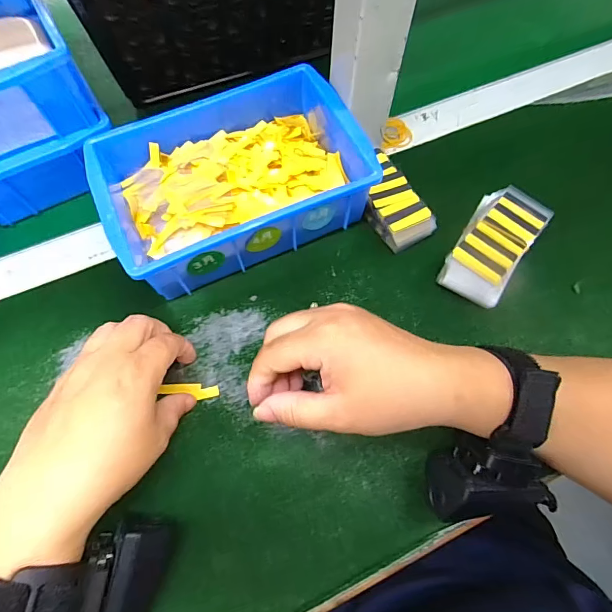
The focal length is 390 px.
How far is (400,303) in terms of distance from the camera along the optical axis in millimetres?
315

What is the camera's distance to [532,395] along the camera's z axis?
20.2cm

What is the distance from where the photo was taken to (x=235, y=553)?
245 mm

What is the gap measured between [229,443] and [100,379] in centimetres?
10.1

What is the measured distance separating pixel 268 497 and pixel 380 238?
0.219 meters

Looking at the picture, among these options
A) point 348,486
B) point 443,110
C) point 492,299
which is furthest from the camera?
point 443,110

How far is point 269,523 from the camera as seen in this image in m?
0.253

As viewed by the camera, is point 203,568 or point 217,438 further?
point 217,438

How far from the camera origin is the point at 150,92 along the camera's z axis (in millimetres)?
395

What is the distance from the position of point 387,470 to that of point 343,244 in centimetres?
18.0

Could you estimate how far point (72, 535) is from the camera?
18.2cm

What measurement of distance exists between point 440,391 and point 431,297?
0.424 ft

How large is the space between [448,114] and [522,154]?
8.3 cm

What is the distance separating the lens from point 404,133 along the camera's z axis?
38.3cm

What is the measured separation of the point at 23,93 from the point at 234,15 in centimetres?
17.2

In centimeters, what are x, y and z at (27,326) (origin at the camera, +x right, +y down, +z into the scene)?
(-21.8, 1.6, 30.7)

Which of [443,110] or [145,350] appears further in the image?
[443,110]

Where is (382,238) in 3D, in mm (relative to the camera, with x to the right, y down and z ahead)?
(66, -58, 336)

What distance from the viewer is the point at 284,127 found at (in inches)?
13.57

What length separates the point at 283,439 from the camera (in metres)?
0.275

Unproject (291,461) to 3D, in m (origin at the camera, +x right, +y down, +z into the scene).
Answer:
(-0.010, 0.107, 0.269)

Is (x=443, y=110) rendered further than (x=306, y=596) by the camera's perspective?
Yes

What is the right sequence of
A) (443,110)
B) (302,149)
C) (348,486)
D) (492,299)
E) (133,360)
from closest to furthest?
(133,360), (348,486), (492,299), (302,149), (443,110)
